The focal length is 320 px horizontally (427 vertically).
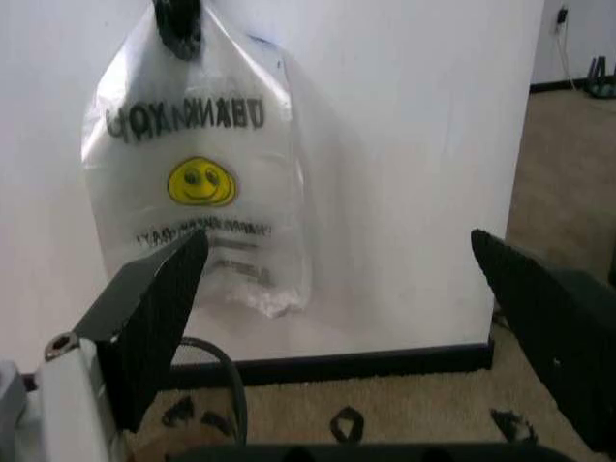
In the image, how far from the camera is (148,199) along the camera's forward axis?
476mm

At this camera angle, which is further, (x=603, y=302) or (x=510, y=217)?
(x=510, y=217)

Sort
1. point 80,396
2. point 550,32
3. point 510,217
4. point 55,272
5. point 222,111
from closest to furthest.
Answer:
point 80,396, point 222,111, point 55,272, point 510,217, point 550,32

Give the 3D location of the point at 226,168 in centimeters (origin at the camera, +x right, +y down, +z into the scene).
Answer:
(-12.7, -7.3, 48.7)

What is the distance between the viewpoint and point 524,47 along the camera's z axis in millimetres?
465

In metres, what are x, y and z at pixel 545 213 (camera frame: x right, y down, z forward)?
(0.887, -0.048, 1.168)

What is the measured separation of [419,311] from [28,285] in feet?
2.549

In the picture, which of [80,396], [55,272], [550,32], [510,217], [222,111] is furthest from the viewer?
[550,32]

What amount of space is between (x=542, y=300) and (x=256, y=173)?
0.417 m

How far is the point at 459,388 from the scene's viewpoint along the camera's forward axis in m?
0.643

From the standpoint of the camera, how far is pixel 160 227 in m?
0.497

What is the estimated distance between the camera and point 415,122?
50.1 centimetres

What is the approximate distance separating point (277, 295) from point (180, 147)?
23.6cm

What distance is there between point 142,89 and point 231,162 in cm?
14.0

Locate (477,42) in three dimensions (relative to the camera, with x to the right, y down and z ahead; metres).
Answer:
(0.249, -0.209, 0.462)

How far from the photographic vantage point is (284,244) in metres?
0.492

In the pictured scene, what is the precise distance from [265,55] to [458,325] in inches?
20.76

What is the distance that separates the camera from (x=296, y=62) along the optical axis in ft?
1.552

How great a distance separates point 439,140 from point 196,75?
386 mm

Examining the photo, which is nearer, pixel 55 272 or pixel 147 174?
pixel 147 174

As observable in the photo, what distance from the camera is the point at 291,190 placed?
1.495 feet

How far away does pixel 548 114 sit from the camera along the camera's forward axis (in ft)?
6.834

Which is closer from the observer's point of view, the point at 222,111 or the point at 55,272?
the point at 222,111
